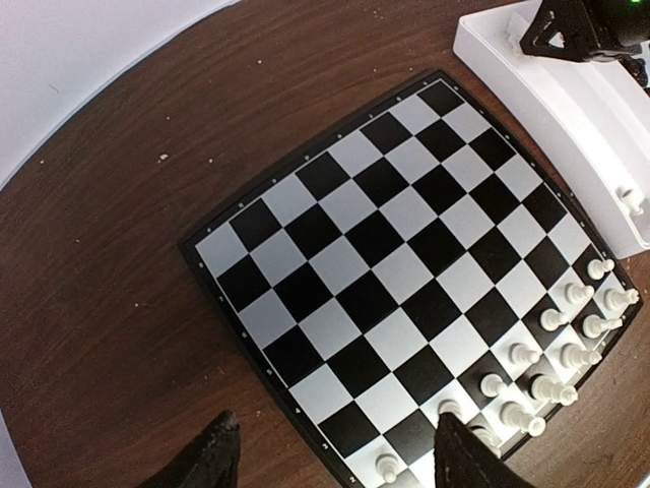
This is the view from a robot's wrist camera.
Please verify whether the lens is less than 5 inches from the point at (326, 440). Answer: no
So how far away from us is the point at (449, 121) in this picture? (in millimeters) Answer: That's 260 millimeters.
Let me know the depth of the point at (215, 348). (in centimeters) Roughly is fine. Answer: 25 centimeters, roughly.
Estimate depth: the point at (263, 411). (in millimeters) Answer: Approximately 234 millimeters.
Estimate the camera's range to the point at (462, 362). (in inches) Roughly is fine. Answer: I'd estimate 8 inches.
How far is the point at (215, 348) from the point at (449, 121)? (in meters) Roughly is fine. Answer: 0.26 meters or so.
